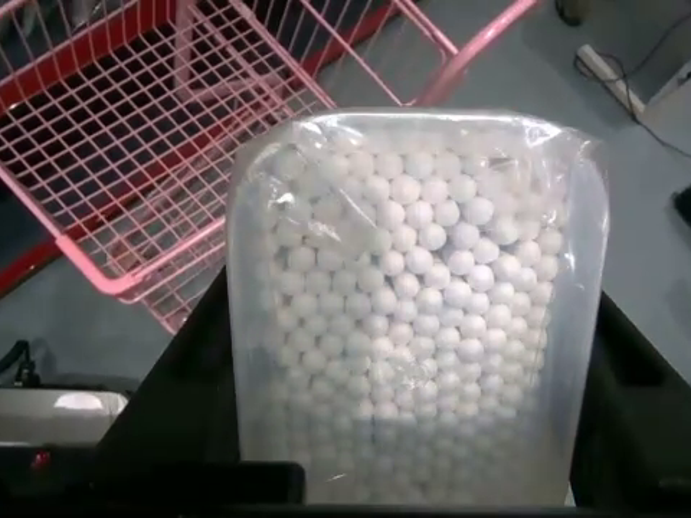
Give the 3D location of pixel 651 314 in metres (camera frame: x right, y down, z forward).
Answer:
(0.879, 0.160, 1.354)

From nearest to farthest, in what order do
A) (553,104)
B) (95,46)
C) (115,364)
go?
(95,46)
(115,364)
(553,104)

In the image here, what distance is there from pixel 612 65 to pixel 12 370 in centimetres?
185.1

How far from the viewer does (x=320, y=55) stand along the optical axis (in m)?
1.241

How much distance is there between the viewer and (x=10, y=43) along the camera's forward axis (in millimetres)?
686

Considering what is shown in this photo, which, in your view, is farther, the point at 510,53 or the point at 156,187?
the point at 510,53

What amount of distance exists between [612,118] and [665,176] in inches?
9.51

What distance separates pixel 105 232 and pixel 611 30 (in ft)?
5.356

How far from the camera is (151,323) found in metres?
1.105

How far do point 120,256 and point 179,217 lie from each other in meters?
0.167

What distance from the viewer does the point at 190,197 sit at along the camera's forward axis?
1143mm

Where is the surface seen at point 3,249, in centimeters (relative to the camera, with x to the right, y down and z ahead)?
(-71.7, -1.9, 100.7)

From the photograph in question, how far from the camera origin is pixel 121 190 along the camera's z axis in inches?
42.03

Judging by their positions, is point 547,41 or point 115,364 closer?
point 115,364

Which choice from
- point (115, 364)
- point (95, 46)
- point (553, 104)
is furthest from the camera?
point (553, 104)

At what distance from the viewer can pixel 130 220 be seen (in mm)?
1122

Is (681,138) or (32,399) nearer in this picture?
(32,399)

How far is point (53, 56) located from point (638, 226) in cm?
148.3

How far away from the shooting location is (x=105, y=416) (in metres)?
0.872

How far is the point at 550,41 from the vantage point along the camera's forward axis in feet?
4.838

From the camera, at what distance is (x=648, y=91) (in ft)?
5.033

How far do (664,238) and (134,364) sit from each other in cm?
149.9

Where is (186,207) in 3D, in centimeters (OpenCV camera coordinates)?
(-38.5, -12.2, 115.0)
